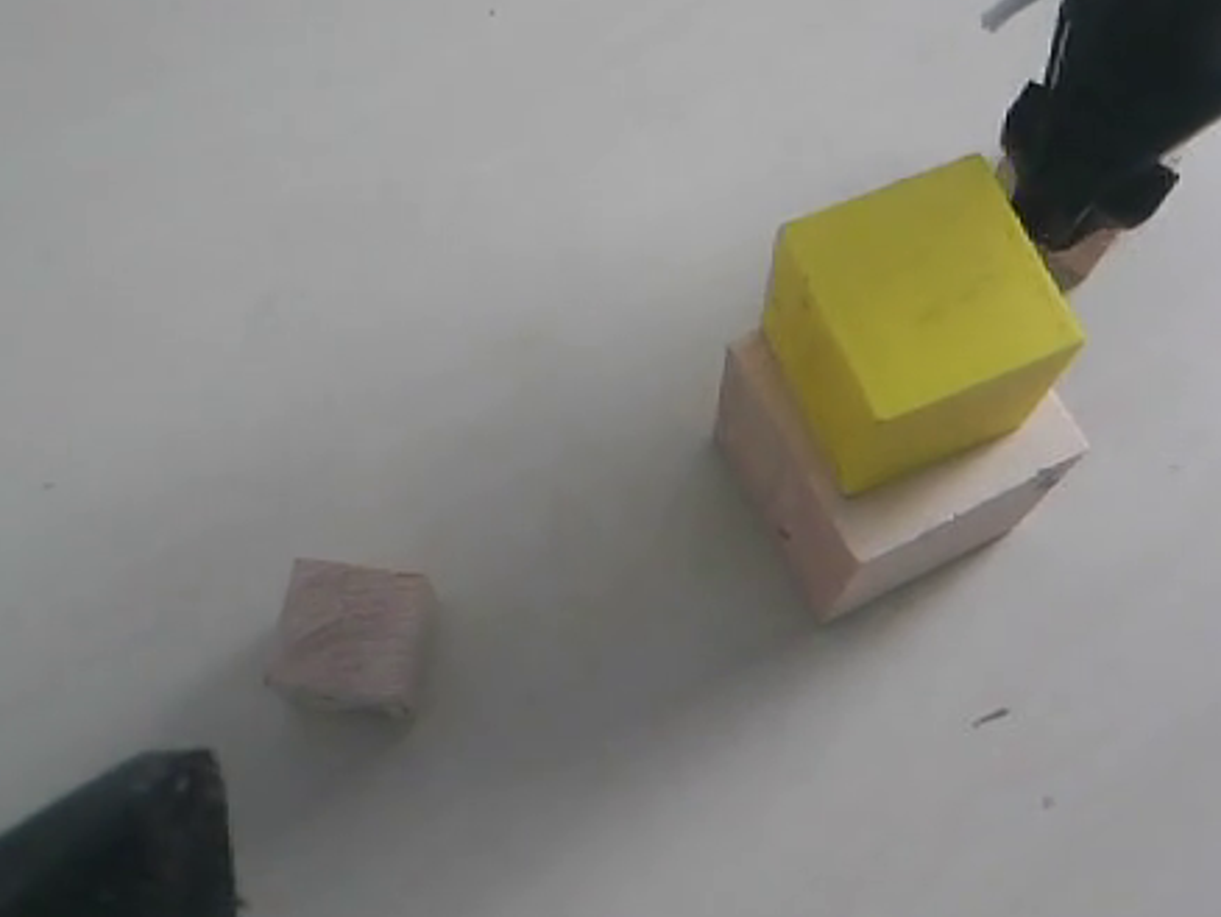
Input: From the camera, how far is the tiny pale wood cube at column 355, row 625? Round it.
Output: I'd estimate 41 cm.
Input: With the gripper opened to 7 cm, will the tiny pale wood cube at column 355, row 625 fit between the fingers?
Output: yes
